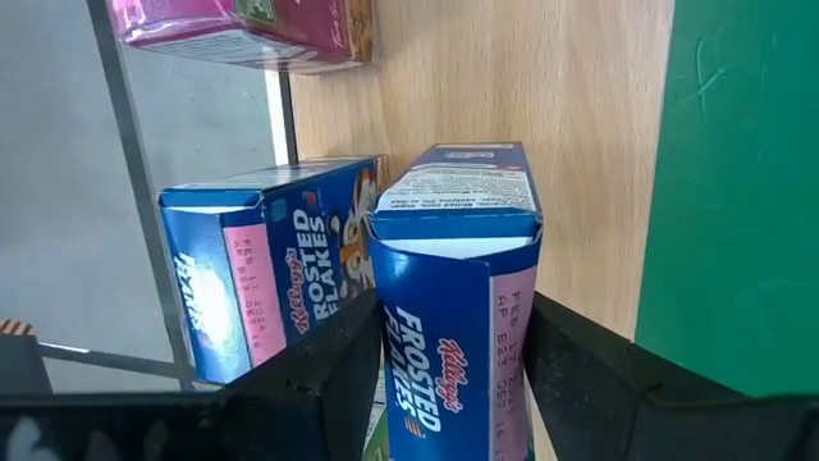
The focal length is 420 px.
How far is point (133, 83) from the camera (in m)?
1.276
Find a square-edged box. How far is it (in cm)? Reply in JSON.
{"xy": [456, 277], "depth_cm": 8.3}
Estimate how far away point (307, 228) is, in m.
0.151
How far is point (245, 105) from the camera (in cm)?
120.1
